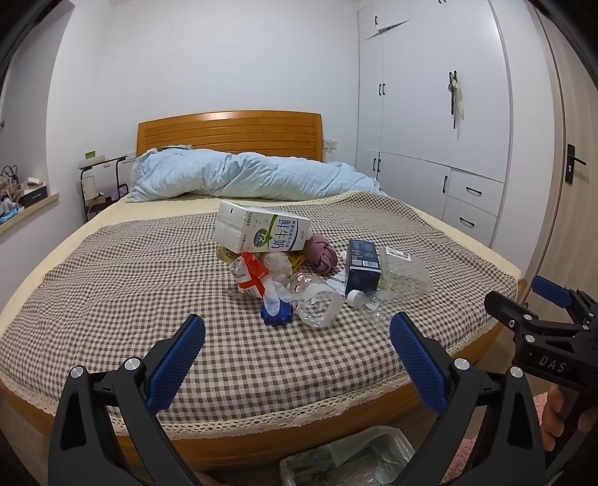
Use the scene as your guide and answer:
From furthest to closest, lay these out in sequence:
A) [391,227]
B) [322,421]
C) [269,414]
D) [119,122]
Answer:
[119,122] > [391,227] > [322,421] > [269,414]

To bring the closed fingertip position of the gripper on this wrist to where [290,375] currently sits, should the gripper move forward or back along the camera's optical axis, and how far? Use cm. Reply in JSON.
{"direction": "forward", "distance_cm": 14.3}

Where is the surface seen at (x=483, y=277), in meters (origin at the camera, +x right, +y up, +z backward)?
(0.553, -0.072, -0.513)

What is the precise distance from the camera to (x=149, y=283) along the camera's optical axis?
436 millimetres

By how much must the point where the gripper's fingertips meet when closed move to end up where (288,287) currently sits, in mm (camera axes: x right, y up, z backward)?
(-14, -25, -263)

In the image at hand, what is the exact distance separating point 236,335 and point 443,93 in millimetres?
1788

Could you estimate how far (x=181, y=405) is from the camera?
0.710 ft

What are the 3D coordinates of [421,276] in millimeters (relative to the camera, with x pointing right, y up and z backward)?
(261, -48, -432)

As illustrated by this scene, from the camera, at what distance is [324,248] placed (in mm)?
516

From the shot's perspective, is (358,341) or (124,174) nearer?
(358,341)

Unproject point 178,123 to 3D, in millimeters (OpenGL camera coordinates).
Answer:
(-1036, 1139, -1587)

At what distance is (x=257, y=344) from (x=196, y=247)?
0.39 m

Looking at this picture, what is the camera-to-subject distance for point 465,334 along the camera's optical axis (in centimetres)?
35.7

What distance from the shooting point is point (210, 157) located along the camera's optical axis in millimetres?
1112

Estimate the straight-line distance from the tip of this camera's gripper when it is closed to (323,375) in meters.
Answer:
0.20

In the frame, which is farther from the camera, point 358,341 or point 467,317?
point 467,317

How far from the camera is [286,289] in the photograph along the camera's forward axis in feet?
1.28

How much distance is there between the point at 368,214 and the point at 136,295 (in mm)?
871

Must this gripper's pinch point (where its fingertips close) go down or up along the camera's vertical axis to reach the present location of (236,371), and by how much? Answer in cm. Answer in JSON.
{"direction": "down", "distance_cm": 12.4}

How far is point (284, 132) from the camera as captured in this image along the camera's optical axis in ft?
6.11

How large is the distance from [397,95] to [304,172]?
1.26 m

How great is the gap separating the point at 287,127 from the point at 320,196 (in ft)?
3.82

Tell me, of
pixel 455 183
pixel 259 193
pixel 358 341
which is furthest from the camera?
pixel 455 183

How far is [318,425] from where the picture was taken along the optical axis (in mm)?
278

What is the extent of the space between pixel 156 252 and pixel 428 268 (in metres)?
0.77

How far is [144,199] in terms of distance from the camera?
44.21 inches

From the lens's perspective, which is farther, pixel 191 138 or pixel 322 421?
pixel 191 138
